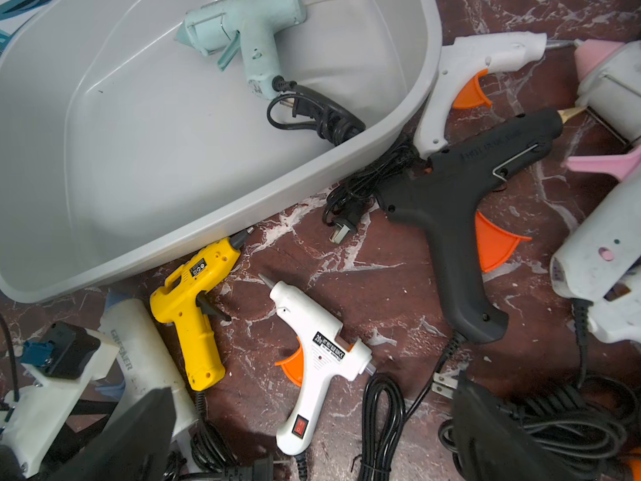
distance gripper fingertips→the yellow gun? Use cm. It's 24.4cm.
